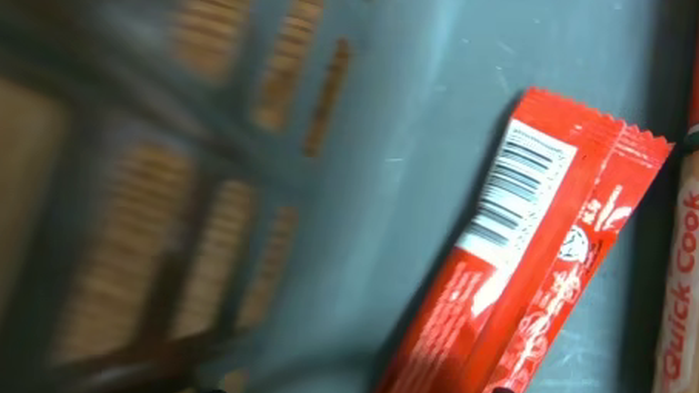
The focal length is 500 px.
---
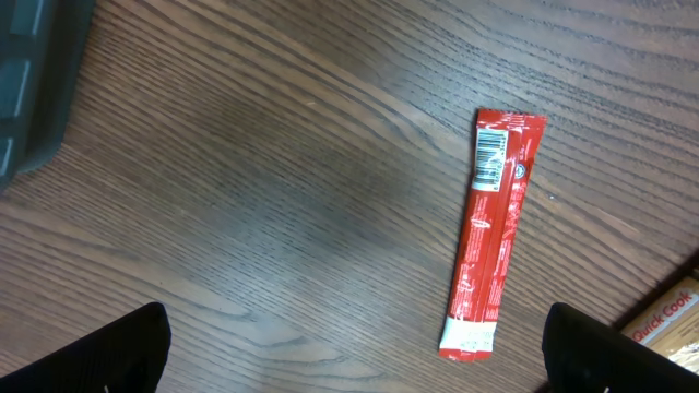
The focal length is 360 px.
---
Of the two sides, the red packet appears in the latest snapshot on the right.
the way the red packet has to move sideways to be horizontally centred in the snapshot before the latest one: left.
